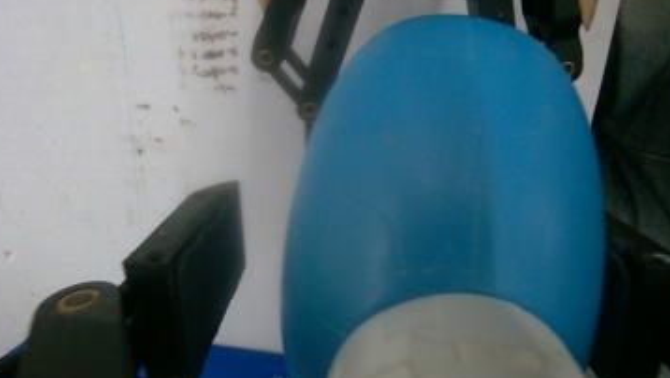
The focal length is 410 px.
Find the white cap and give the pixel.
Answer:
[457, 352]

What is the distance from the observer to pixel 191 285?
7.8 cm

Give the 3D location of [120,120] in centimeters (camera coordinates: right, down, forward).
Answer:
(-14.7, -4.7, 27.8)

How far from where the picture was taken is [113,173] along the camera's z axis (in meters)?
0.290

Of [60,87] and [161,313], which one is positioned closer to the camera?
[161,313]

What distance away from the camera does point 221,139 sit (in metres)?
0.274

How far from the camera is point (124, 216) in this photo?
299mm

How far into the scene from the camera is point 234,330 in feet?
1.040

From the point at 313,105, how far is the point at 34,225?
0.938 feet

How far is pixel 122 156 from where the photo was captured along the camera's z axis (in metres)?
0.286

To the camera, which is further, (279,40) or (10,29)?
(10,29)

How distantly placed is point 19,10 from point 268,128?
0.591 feet

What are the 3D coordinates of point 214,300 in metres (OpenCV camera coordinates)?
(-0.026, 0.024, 0.088)

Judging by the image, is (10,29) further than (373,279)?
Yes

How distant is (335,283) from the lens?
0.072 m

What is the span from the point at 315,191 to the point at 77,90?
10.62 inches

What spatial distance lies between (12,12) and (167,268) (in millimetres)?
296

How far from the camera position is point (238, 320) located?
31.4 cm
